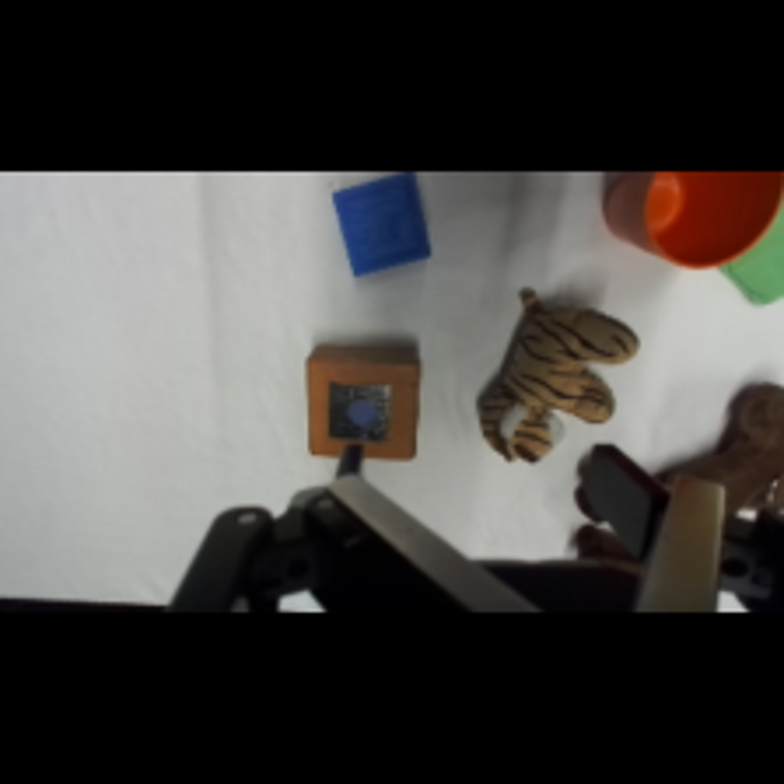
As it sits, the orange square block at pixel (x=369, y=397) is 3.8 cm tall.
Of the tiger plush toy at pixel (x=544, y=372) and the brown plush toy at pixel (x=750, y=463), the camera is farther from the brown plush toy.
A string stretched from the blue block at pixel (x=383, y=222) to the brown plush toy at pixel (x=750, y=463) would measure 36.4 cm.
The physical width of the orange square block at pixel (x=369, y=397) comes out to 8.6 cm.
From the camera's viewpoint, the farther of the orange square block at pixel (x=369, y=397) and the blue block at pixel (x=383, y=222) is the orange square block.
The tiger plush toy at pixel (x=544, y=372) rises 7.3 cm from the table.
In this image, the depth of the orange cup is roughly 30.6 cm.
